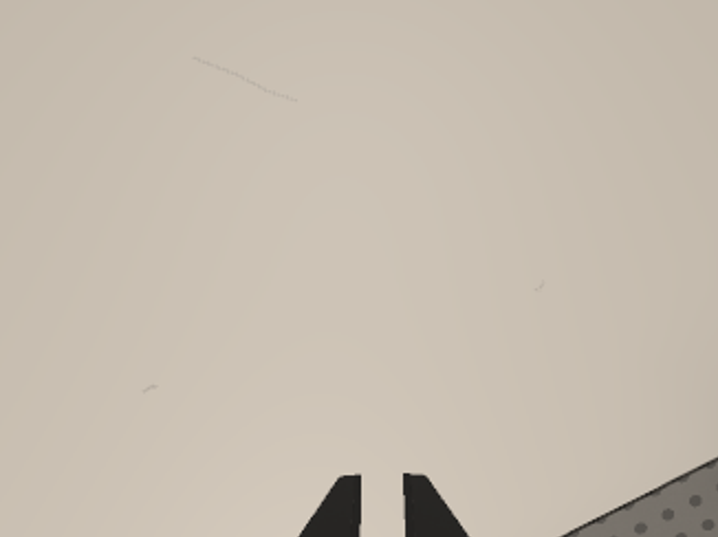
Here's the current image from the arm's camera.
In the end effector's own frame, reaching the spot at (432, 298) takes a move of 0.013 metres to the right, 0.021 metres up and 0.047 metres forward.
